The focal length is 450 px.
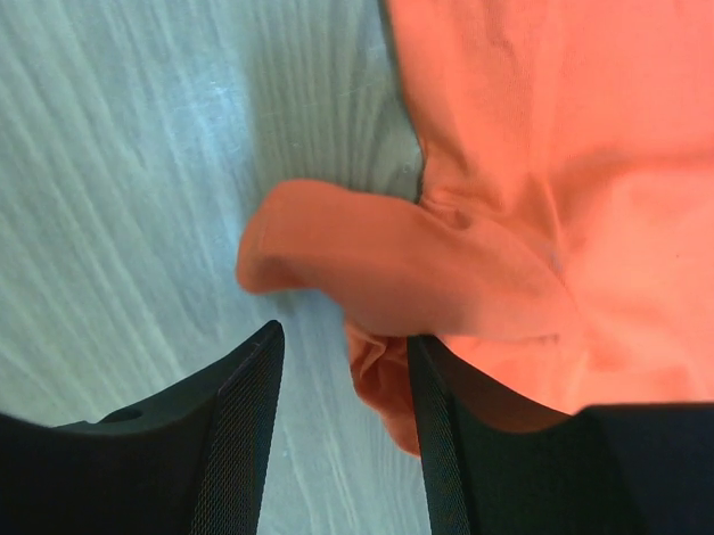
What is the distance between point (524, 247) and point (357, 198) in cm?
5.3

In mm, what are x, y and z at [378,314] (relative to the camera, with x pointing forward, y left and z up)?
(140, -7, -15)

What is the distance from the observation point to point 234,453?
3.62 inches

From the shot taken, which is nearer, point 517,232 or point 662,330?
point 517,232

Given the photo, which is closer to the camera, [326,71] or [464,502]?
[464,502]

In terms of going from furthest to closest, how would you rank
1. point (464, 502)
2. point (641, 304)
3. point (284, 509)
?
point (284, 509) → point (641, 304) → point (464, 502)

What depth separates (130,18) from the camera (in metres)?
0.11

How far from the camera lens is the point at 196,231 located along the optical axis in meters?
0.14

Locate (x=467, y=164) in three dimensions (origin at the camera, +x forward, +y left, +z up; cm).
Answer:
(12.9, -3.2, 3.0)

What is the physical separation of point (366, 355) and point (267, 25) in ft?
0.34

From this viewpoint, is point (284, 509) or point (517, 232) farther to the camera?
point (284, 509)

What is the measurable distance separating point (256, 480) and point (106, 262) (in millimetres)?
86

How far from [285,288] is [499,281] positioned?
0.221 ft

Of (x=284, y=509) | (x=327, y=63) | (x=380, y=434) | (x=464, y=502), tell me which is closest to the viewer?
(x=464, y=502)

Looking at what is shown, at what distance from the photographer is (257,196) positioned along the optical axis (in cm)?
13.7

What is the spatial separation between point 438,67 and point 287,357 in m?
0.11

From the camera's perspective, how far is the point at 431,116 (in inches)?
4.88

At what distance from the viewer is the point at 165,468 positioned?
0.201ft

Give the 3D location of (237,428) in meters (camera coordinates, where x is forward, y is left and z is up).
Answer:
(0.095, 0.025, -0.034)

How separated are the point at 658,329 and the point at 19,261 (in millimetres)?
225

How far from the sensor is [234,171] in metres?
0.13

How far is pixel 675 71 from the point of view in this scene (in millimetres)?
122

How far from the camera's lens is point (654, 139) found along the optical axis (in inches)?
5.16
